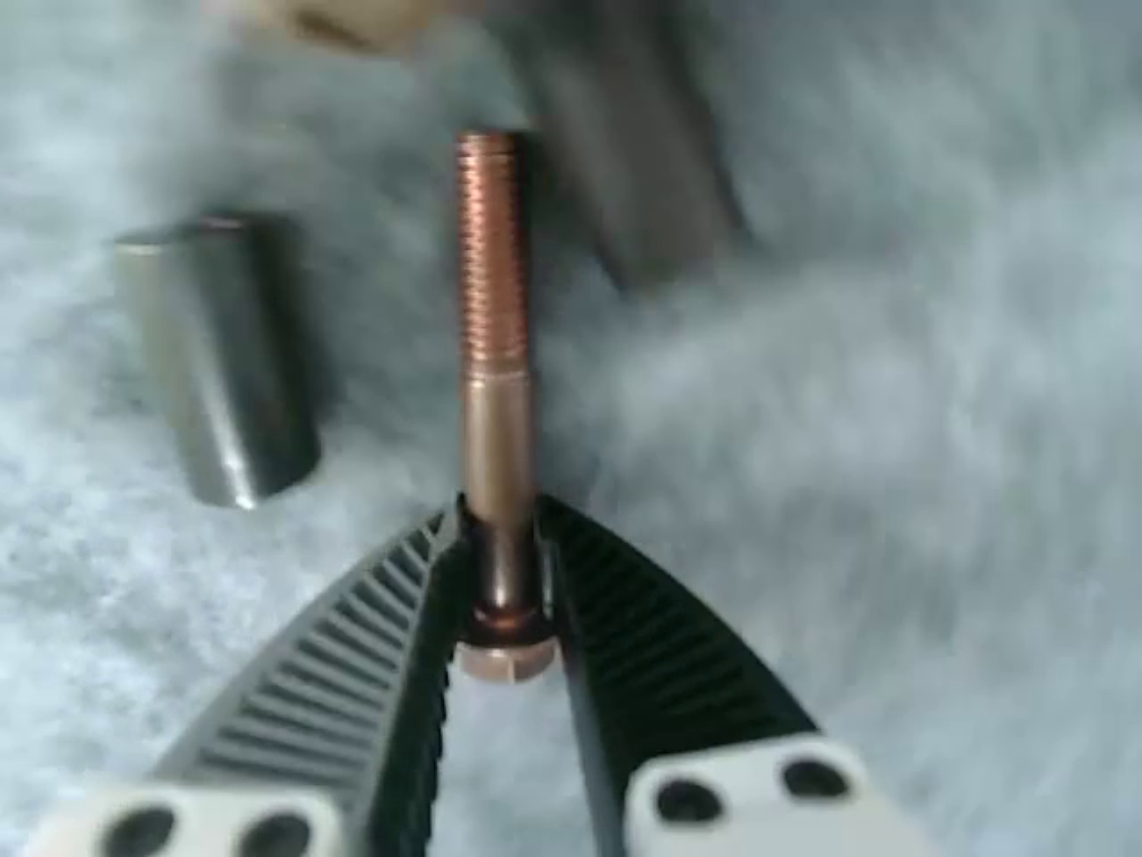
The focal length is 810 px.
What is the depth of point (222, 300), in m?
0.094
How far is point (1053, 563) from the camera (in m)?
0.127
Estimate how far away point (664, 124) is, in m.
0.090
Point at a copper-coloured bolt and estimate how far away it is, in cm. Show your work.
Position in the image: (509, 624)
Endpoints: (503, 134), (507, 679)
Span in the image = √((507 − 503)² + (679 − 134)²) = 545 px
Physical span ≈ 7.3 cm
Depth = focal length × physical span ÷ span in the image = 810 × 7.3 ÷ 545 = 10.8 cm
